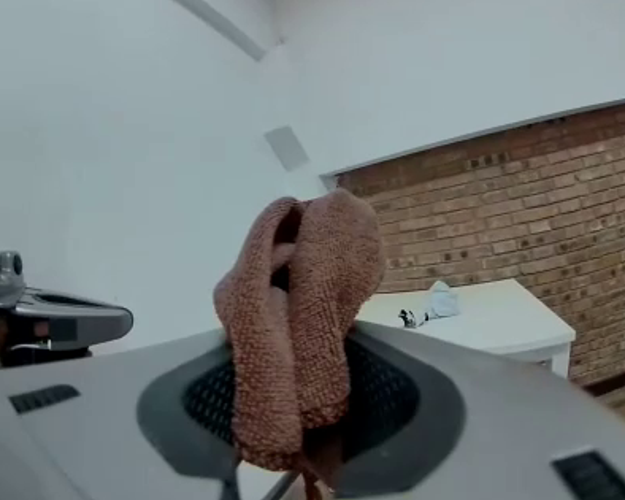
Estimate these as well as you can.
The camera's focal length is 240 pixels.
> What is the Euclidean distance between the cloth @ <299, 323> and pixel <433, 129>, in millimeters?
1194 mm
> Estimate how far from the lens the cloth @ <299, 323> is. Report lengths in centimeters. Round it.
9 cm
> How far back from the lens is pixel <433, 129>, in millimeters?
964 mm
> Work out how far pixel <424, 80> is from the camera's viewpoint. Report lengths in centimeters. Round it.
94 cm
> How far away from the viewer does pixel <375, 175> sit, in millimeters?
1264 mm
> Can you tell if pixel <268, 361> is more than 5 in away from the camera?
No
